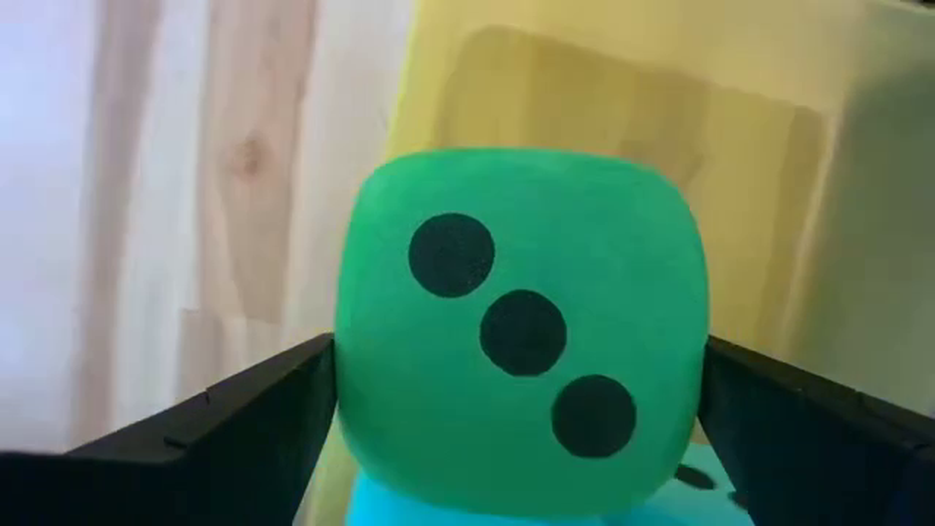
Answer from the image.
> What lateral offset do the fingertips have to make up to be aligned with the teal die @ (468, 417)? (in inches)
Left 0.4 inches
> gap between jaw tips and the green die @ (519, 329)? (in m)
Around 0.017 metres
